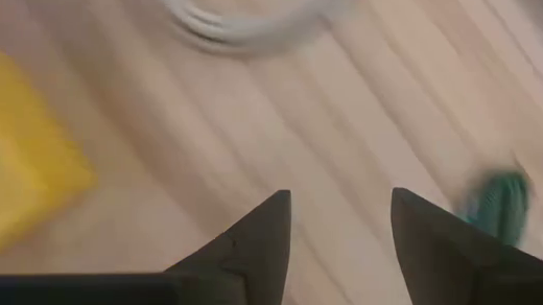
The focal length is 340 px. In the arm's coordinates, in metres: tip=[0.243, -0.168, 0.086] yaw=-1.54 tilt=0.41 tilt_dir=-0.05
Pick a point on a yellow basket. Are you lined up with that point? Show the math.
Yellow basket: pixel (36, 169)
Spot straight below the gripper: (324, 183)
Offset right in the picture ≈ -0.156 m
Offset up in the picture ≈ 0.010 m
Picture right, in the arm's axes = (cos(yaw), sin(yaw)) = (cos(-1.54), sin(-1.54)) = (0.031, -1.000)
Picture up, in the arm's axes = (-sin(yaw), cos(yaw)) = (1.000, 0.031)
Move = offset right × picture right + offset up × picture up = -0.156 × (0.031, -1.000) + 0.010 × (1.000, 0.031) = (0.005, 0.156) m
New position = tip + move = (0.243, -0.168) + (0.005, 0.156) = (0.248, -0.012) m
Length of the move = √(0.005² + 0.156²) = 0.156 m
Lined up (within 0.02 m)? 0.156 ≥ 0.02, so no
